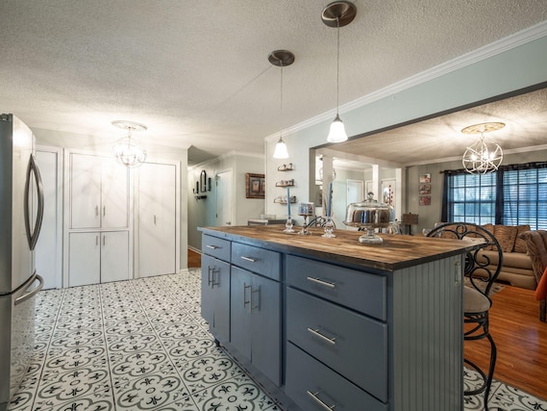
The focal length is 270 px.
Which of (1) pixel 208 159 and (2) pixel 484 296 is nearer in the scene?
(2) pixel 484 296

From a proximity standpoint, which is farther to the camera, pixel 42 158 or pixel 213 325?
pixel 42 158

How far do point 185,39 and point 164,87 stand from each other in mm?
884

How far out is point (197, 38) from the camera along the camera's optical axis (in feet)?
6.30

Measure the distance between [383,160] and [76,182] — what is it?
6115mm

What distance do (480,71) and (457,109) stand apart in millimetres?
288

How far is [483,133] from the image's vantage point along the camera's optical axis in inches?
152

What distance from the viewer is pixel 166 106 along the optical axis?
3.22m

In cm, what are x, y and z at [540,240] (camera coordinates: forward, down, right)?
(335, 44, 344)

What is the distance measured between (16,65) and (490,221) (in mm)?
7667

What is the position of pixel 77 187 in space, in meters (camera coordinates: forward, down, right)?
(4.25, -0.28, -2.93)

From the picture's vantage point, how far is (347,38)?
188cm

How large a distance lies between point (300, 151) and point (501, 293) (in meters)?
3.50

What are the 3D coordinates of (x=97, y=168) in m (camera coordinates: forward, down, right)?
(4.38, -0.57, -2.71)

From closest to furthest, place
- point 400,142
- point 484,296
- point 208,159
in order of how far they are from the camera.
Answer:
point 484,296
point 400,142
point 208,159

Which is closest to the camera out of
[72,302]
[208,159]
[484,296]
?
[484,296]

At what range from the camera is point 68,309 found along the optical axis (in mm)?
3273

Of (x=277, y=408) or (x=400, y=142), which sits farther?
(x=400, y=142)

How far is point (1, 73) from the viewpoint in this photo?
249 cm

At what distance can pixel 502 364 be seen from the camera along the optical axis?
6.51 ft

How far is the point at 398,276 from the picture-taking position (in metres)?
0.99

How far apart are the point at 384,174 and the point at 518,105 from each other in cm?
507

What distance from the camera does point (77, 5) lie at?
5.42 ft
